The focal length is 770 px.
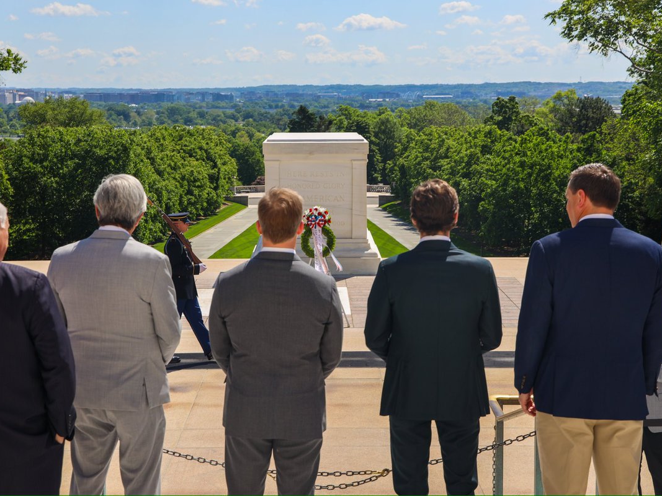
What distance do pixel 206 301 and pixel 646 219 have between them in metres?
24.8

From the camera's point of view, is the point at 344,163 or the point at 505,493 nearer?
the point at 505,493

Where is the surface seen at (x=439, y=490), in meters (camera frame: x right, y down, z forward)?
(0.78, 1.74, 5.53)

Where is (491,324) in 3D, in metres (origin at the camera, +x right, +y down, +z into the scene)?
(0.83, 0.40, 3.99)

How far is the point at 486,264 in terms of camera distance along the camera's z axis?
3973 millimetres

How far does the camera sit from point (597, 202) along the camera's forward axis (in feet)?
12.8

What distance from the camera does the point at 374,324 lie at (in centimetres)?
401

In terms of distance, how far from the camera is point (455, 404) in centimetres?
399

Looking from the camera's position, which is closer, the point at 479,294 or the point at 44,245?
the point at 479,294

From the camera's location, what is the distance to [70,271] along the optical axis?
4.06 metres

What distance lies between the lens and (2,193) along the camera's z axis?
108 ft

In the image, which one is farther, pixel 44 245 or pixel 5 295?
pixel 44 245

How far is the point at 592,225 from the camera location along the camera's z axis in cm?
388

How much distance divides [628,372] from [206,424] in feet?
13.4

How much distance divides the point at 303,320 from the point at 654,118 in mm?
29505

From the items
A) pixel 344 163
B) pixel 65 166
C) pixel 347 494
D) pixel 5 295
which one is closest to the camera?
pixel 5 295

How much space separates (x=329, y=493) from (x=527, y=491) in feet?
4.71

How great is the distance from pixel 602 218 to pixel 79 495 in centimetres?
311

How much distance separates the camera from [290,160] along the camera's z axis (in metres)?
14.6

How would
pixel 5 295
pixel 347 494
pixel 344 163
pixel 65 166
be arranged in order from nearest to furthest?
1. pixel 5 295
2. pixel 347 494
3. pixel 344 163
4. pixel 65 166

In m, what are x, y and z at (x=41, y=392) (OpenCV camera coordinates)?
(-1.33, 0.66, 3.52)

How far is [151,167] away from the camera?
1906 inches

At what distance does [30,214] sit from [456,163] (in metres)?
27.9
